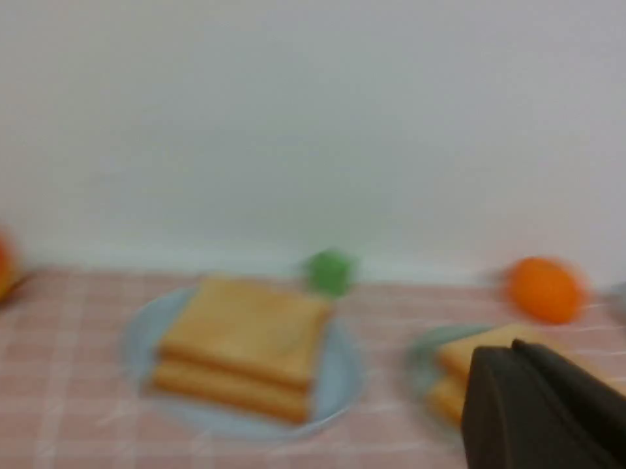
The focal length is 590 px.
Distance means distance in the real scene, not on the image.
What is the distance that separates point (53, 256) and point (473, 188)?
16.47 inches

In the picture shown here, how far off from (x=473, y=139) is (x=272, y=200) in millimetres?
203

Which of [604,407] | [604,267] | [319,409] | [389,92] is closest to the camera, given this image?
[604,407]

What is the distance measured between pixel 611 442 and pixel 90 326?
1.471 ft

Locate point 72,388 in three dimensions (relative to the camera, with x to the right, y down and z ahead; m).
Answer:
(-0.168, 0.108, 0.404)

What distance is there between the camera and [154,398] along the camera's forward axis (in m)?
0.409

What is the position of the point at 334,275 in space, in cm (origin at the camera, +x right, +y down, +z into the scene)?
(2.2, 4.0, 58.4)

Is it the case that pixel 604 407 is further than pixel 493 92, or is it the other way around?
pixel 493 92

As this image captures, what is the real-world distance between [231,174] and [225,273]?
0.107m

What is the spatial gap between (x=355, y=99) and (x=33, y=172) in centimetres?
29.4

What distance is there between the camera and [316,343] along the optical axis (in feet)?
1.418

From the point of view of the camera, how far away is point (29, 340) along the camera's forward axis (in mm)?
444

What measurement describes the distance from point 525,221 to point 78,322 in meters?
0.457

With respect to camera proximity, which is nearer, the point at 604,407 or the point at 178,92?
the point at 604,407

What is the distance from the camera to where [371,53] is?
51.8cm

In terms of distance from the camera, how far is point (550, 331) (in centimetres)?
60.9

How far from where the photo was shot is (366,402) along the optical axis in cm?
45.2

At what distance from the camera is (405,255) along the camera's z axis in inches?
25.05

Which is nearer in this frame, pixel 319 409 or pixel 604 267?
pixel 319 409

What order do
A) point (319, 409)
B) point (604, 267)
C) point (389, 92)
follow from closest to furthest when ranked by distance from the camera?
1. point (319, 409)
2. point (389, 92)
3. point (604, 267)

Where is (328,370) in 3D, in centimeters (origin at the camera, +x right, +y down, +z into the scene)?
(1.2, 10.7, 46.2)

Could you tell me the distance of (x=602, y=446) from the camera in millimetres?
88

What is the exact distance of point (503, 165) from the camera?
1.968 ft
